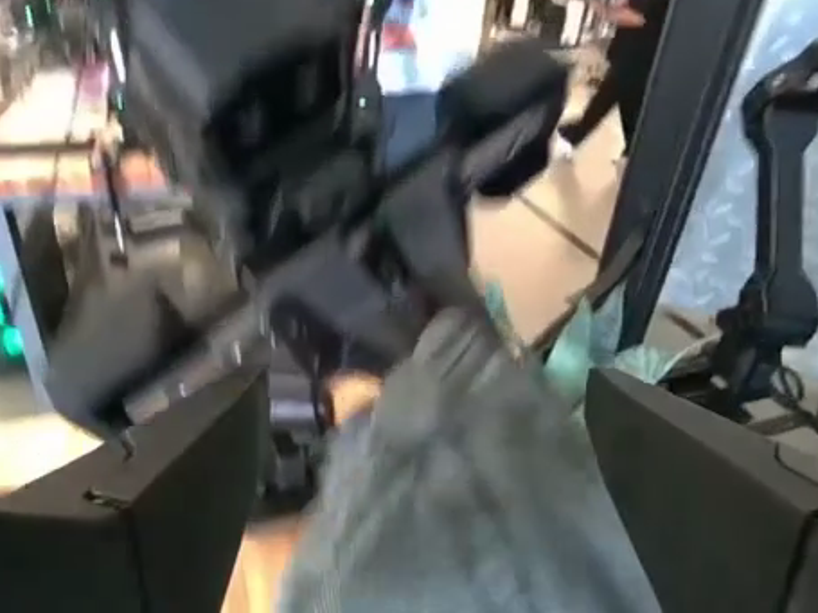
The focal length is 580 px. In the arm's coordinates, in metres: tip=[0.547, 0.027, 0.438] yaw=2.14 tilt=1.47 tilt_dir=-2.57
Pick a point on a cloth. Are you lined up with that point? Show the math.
Cloth: at (450, 498)
Where the gripper would land if lowered straight down: (435, 501)
Gap right in the picture ≈ 0.004 m
Gap up in the picture ≈ 0.002 m
Picture right, in the arm's axes = (cos(yaw), sin(yaw)) = (cos(2.14), sin(2.14)) = (-0.539, 0.842)
Picture up, in the arm's axes = (-sin(yaw), cos(yaw)) = (-0.842, -0.539)
Move = gap right × picture right + gap up × picture up = 0.004 × (-0.539, 0.842) + 0.002 × (-0.842, -0.539) = (-0.004, 0.002) m
Goal = tip + move = (0.547, 0.027) + (-0.004, 0.002) = (0.543, 0.029) m
Length of the move = √((-0.004)² + 0.002²) = 0.004 m
Lined up (within 0.02 m)? 0.004 < 0.02, so yes
